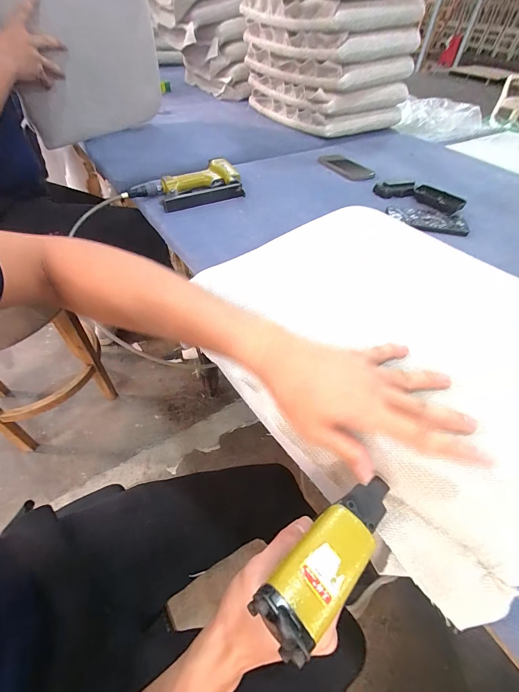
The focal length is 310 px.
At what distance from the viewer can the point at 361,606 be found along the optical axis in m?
0.764

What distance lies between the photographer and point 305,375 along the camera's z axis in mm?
254

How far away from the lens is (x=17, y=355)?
4.409 ft

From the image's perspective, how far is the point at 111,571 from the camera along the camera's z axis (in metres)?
0.405

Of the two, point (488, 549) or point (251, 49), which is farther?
point (251, 49)

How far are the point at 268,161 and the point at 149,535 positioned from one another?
924mm

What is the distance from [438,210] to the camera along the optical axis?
0.691 meters

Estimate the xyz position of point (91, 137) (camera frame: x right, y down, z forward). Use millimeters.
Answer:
(-474, -591, 881)

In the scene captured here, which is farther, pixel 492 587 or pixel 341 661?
pixel 341 661

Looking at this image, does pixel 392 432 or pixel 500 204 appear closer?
pixel 392 432

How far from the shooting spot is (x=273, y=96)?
1.038 meters

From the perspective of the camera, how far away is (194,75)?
131.6 centimetres

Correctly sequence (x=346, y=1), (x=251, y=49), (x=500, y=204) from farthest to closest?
(x=251, y=49) → (x=346, y=1) → (x=500, y=204)

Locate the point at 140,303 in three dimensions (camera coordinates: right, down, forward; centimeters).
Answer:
(-11.0, -3.9, 28.9)

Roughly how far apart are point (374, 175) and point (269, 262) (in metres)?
0.559

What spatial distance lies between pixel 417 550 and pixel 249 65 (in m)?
1.383

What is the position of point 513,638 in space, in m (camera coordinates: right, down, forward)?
(0.198, 0.228, 0.243)

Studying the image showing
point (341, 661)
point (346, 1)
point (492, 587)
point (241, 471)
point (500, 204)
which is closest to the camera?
point (492, 587)

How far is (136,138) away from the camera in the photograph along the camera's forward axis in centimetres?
90.6

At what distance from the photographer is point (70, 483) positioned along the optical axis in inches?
40.04

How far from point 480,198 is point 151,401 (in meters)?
1.195

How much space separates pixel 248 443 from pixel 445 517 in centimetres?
89.8

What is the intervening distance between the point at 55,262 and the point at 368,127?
109.3 cm
